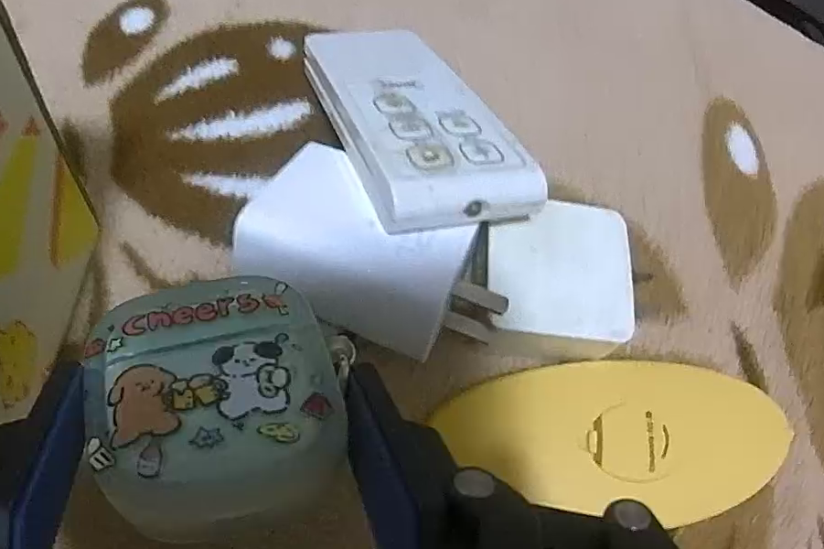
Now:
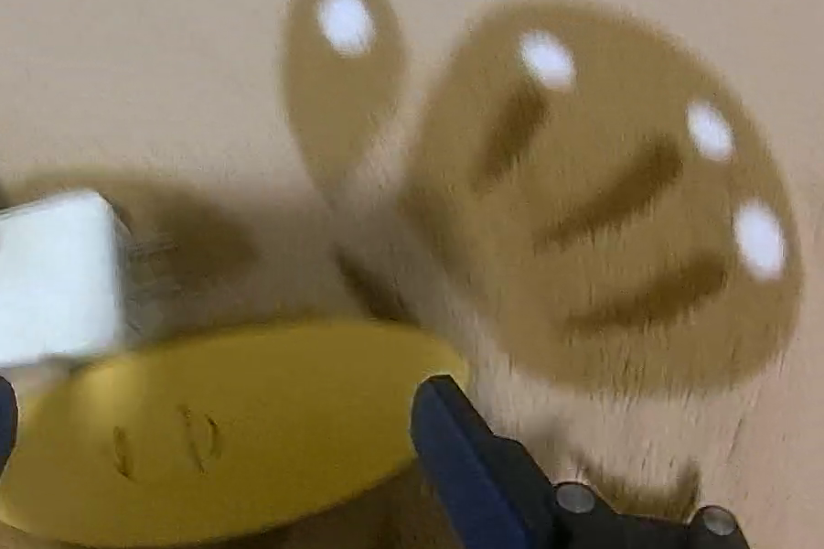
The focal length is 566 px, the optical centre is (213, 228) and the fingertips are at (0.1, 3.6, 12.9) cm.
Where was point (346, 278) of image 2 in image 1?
[737, 348]
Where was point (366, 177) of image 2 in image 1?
[753, 274]
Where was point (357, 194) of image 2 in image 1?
[748, 285]
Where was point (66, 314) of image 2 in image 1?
[597, 306]
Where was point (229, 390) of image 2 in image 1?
[682, 410]
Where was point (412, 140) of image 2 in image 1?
[778, 258]
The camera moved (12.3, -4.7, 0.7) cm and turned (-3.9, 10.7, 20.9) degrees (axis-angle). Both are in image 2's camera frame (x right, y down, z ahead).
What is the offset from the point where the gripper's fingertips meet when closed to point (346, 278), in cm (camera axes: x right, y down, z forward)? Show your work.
In image 1: (737, 348)
Lens distortion: too large to triangulate
Depth by eye ≈ 15.7 cm
Right of the camera = (x - centre x) · depth / focal length = (346 - 213) · 15.7 / 566 = 3.7 cm
Down from the camera = (y - centre y) · depth / focal length = (278 - 228) · 15.7 / 566 = 1.4 cm
From the fingertips = (right, down, depth) - fingertips = (3.7, 1.4, 15.7) - (0.1, 3.6, 12.9) = (3.6, -2.2, 2.8) cm
Would closing now pinch that exact spot? no
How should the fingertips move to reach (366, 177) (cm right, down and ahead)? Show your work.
In image 1: (753, 274)
Lens distortion: too large to triangulate
Depth by eye ≈ 16.7 cm
Right of the camera = (x - centre x) · depth / focal length = (366 - 213) · 16.7 / 566 = 4.5 cm
Down from the camera = (y - centre y) · depth / focal length = (177 - 228) · 16.7 / 566 = -1.5 cm
From the fingertips = (right, down, depth) - fingertips = (4.5, -1.5, 16.7) - (0.1, 3.6, 12.9) = (4.4, -5.1, 3.8) cm
Would closing now pinch that exact spot? no
